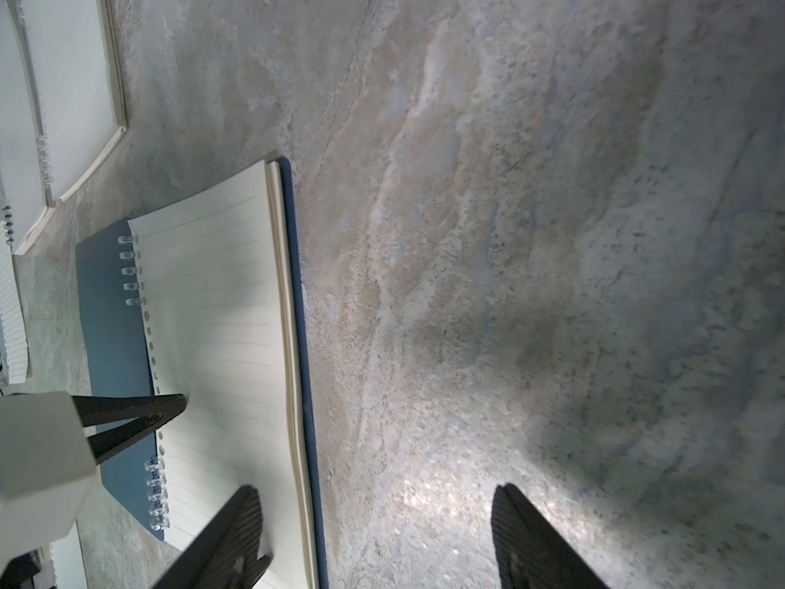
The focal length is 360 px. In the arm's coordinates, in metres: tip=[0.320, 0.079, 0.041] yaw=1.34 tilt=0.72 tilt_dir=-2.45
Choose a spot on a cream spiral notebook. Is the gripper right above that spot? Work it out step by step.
Cream spiral notebook: at (207, 258)
Spot straight below the gripper: (437, 446)
Error right in the picture: about -0.140 m
Error up in the picture: about 0.068 m
Picture right, in the arm's axes = (cos(yaw), sin(yaw)) = (cos(1.34), sin(1.34)) = (0.229, 0.973)
Picture up, in the arm's axes = (-sin(yaw), cos(yaw)) = (-0.973, 0.229)
Move = error right * picture right + error up * picture up = -0.140 * (0.229, 0.973) + 0.068 * (-0.973, 0.229) = (-0.098, -0.121) m
Goal = tip + move = (0.320, 0.079) + (-0.098, -0.121) = (0.222, -0.042) m
Length of the move = sqrt((-0.098)^2 + (-0.121)^2) = 0.156 m
Lined up (within 0.02 m)? 0.156 >= 0.02, so no
